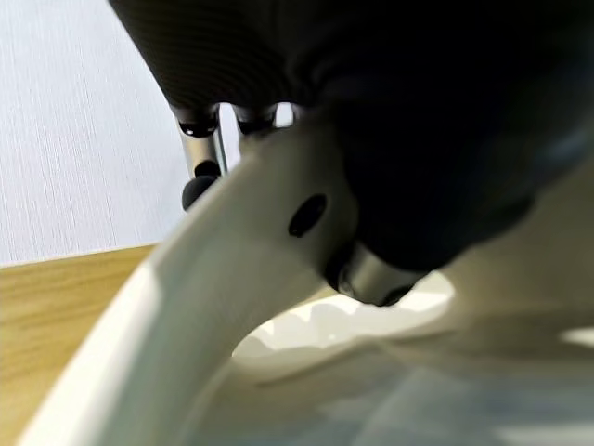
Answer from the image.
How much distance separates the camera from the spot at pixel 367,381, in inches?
5 inches.
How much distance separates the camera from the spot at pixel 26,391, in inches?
3 inches.
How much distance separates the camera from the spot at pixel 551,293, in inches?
5 inches.
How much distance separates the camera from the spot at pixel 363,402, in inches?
5 inches.
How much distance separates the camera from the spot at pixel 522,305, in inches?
5 inches.
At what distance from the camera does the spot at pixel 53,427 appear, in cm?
6 centimeters.
